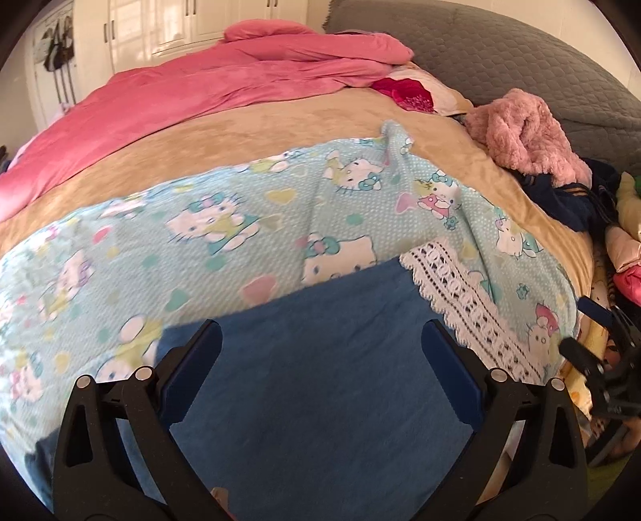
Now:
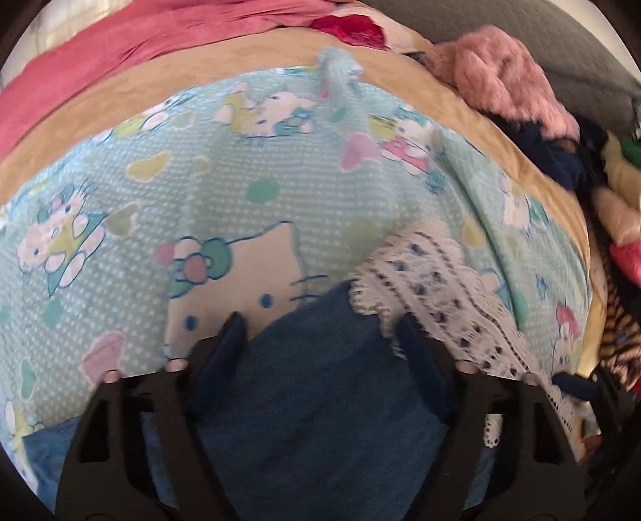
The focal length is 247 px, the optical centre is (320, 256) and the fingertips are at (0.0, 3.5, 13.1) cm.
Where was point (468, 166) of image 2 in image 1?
[473, 213]
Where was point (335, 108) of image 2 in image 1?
[393, 174]
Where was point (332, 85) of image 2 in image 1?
[391, 156]
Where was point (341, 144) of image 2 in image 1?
[396, 198]
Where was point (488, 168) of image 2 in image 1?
[488, 214]
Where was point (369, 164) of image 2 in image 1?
[412, 211]
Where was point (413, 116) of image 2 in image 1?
[444, 179]
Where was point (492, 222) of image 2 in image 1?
[484, 246]
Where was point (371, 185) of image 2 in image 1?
[412, 222]
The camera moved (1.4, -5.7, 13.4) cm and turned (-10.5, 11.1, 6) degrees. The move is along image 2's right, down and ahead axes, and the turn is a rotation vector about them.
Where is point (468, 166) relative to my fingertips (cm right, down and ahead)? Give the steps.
Match in image 1: (473, 213)
Lens distortion: too large to triangulate
Estimated depth ≈ 19.1 cm
Right of the camera ≈ 13.9 cm
Down from the camera ≈ -8.5 cm
From the fingertips = (right, down, depth) − fingertips = (13.9, -8.5, 19.1) − (0.0, 3.5, 13.1) = (13.9, -12.0, 6.0) cm
If I closed now, would that point be between the fingertips? no
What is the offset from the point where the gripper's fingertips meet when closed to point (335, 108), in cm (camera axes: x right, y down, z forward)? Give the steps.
Match in image 1: (393, 174)
Lens distortion: too large to triangulate
Estimated depth ≈ 20.0 cm
Right of the camera ≈ 1.4 cm
Down from the camera ≈ -13.8 cm
From the fingertips = (right, down, depth) − fingertips = (1.4, -13.8, 20.0) − (0.0, 3.5, 13.1) = (1.4, -17.3, 6.9) cm
If I closed now, would that point be between the fingertips? no
